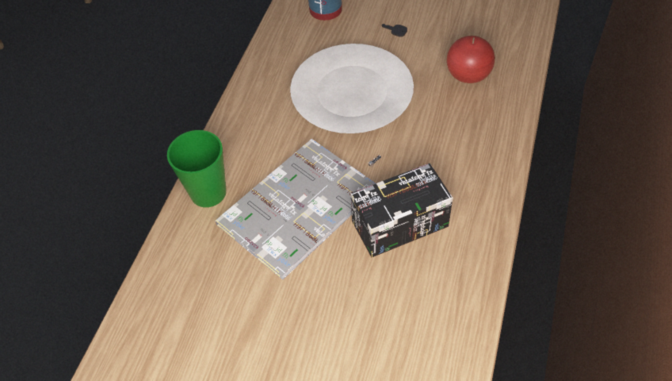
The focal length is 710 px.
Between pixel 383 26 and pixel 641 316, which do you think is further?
pixel 383 26

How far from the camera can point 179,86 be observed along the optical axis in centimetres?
252.4

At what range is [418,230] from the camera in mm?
1012

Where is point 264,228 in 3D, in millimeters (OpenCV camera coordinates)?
(-105, 56, 1040)

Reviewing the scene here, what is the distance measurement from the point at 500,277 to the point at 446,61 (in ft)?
1.30

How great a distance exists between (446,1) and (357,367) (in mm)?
736

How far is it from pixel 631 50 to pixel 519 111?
1.865 ft

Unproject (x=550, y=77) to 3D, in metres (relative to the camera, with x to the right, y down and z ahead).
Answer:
(0.744, -0.392, 2.463)

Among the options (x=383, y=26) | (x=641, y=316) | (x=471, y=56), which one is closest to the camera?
(x=641, y=316)

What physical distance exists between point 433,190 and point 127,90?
1.80 m

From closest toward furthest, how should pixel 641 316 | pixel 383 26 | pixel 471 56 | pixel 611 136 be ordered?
pixel 641 316
pixel 471 56
pixel 383 26
pixel 611 136

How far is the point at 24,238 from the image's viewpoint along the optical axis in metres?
2.17

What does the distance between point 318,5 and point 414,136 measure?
33.1cm

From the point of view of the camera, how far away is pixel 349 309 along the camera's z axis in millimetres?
971

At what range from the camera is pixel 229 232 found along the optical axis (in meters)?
1.04

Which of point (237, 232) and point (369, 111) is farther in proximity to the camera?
point (369, 111)

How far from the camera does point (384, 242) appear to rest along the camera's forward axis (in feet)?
3.27

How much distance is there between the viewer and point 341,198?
1.07m

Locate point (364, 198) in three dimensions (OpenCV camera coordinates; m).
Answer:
(0.039, 0.012, 0.987)

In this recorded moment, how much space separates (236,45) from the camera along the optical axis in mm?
2633

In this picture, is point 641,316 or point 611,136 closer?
point 641,316

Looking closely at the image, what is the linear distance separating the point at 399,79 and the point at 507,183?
26.6cm

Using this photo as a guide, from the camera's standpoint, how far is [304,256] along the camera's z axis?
3.345ft
